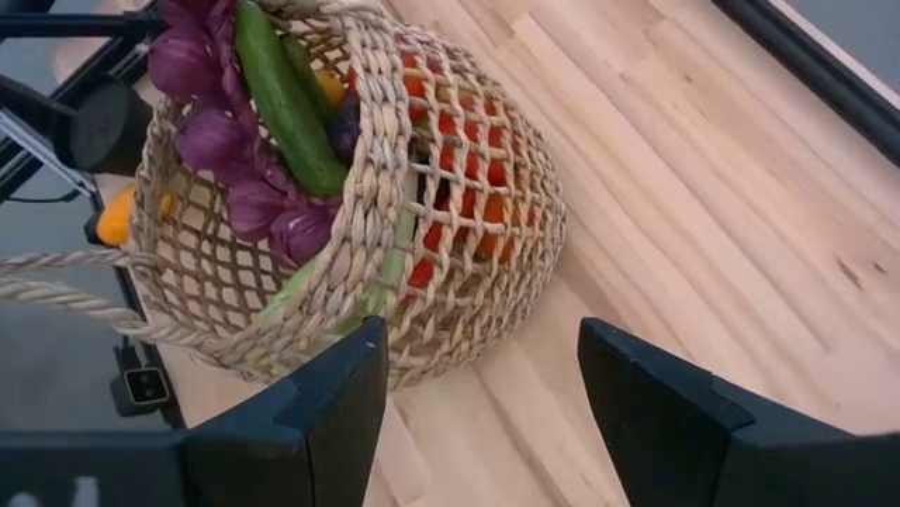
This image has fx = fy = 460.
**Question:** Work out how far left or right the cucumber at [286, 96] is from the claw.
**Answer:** left by 0.131 meters

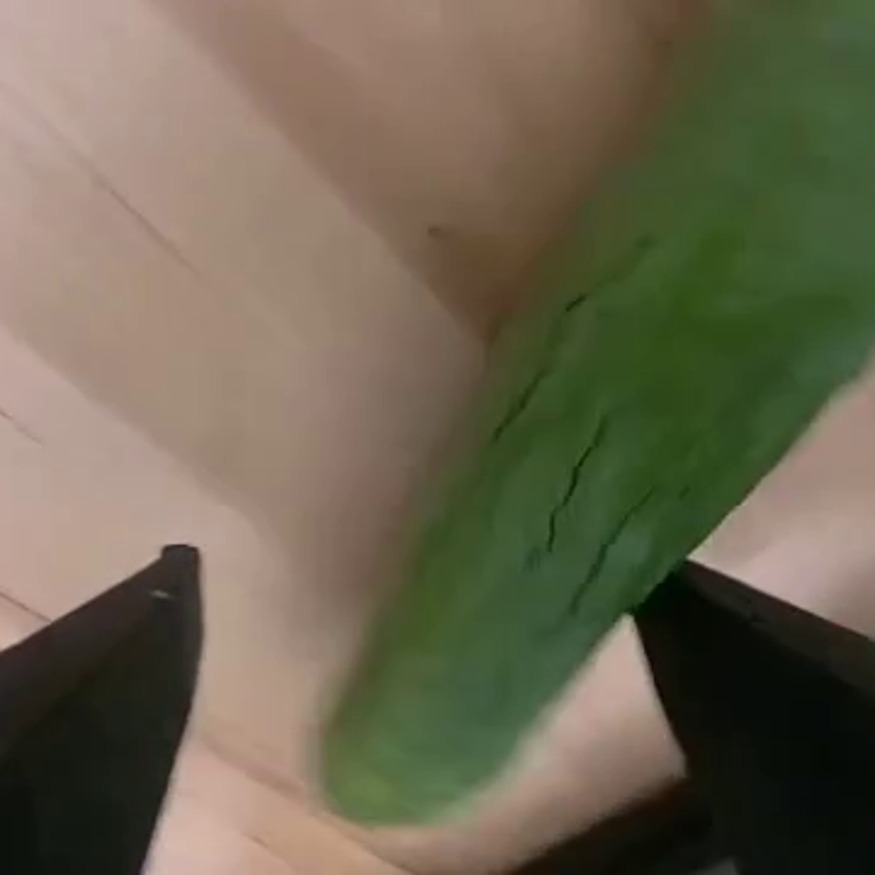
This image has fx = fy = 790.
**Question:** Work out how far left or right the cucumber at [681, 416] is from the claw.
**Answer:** right by 0.026 meters

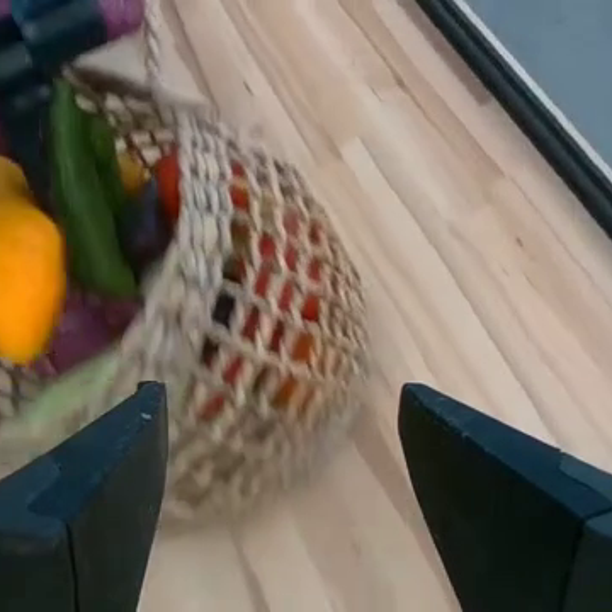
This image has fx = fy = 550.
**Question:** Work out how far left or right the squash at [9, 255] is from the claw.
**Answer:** left by 0.125 meters

